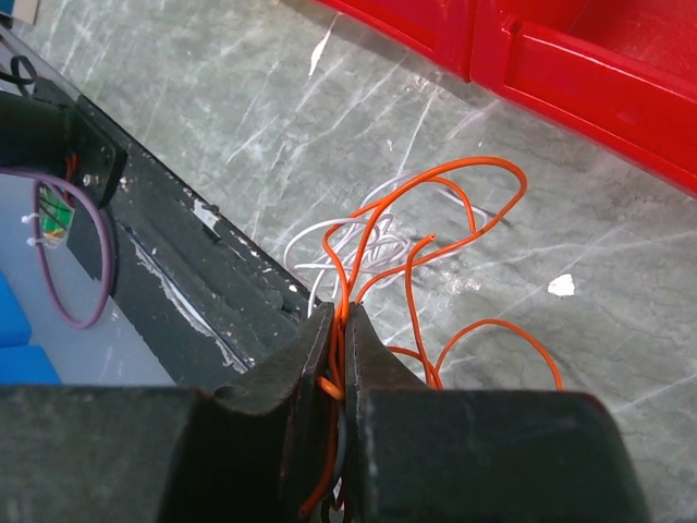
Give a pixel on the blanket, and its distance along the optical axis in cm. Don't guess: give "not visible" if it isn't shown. not visible
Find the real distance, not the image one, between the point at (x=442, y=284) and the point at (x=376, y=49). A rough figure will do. In the real scene, the point at (x=442, y=284) and the point at (x=376, y=49) are separated by 12 cm, point to point.
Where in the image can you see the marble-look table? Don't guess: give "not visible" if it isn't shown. (x=218, y=98)
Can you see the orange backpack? No.
